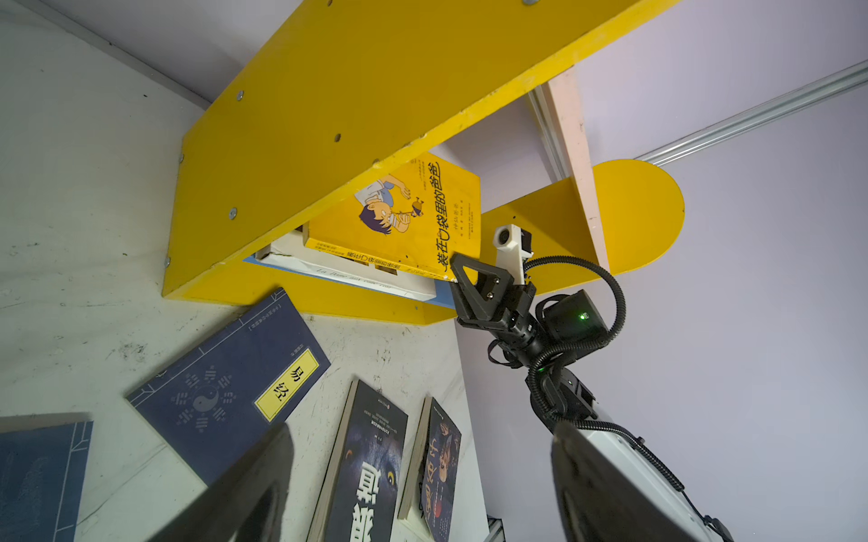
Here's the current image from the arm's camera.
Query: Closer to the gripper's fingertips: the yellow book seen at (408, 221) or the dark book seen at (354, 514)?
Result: yellow book
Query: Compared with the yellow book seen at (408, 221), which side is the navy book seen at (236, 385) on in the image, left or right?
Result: left
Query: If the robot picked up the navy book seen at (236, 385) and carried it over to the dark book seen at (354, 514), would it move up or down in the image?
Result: down
